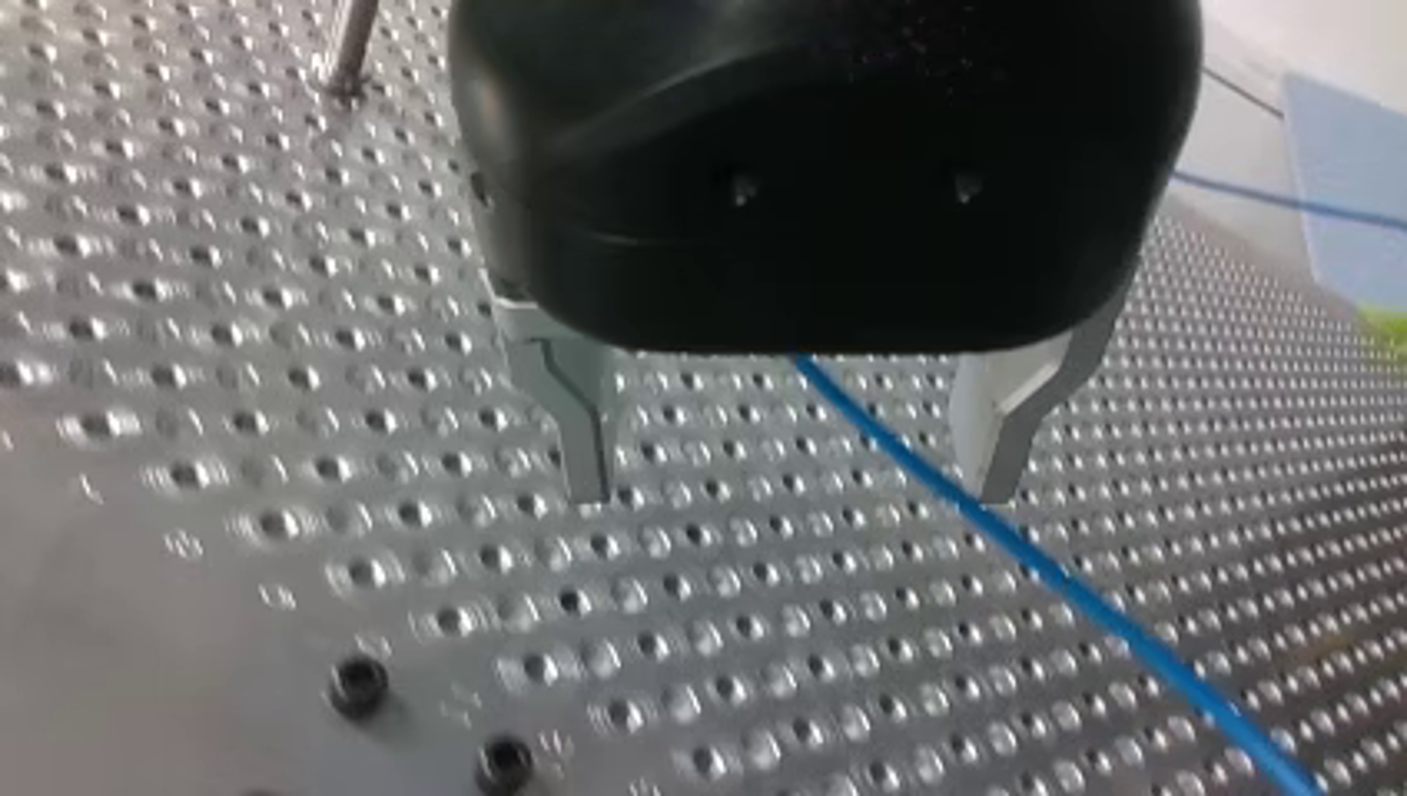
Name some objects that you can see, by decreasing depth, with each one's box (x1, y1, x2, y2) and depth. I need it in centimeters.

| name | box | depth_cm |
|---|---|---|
| light blue cloth | [1284, 73, 1407, 312] | 100.3 |
| black bolt | [329, 653, 388, 720] | 18.7 |

